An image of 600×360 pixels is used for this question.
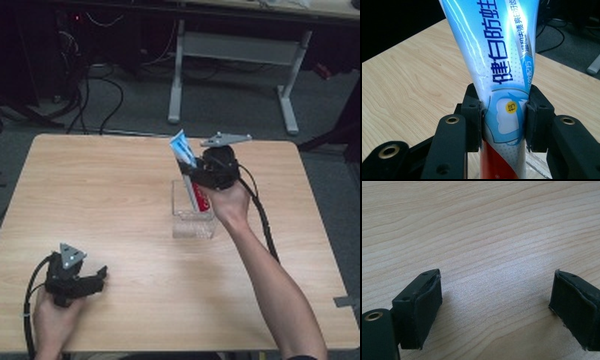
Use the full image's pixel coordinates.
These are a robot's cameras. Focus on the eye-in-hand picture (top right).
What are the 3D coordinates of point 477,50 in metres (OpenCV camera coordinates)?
(-0.002, -0.020, 0.085)

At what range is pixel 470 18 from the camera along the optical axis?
0.084 meters

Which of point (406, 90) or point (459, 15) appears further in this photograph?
point (406, 90)

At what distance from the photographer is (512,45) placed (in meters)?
0.085

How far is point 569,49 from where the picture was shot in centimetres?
135.3

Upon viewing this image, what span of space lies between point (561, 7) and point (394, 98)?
1.788 meters

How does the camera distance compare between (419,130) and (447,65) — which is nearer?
(419,130)

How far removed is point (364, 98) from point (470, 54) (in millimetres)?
360

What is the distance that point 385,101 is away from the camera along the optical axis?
33.8 cm

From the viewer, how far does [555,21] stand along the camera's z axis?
5.387 ft

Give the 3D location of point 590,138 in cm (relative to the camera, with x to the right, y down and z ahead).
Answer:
(4.2, 1.8, 5.9)

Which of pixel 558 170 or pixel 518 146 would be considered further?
pixel 518 146

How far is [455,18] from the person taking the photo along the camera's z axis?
0.085 m

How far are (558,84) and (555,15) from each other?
162.2 cm

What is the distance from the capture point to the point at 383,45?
2.009ft

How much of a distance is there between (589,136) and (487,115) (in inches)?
1.80

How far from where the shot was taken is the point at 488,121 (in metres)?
0.084

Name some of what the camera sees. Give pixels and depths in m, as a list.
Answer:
- tube (497, 48): 0.085 m
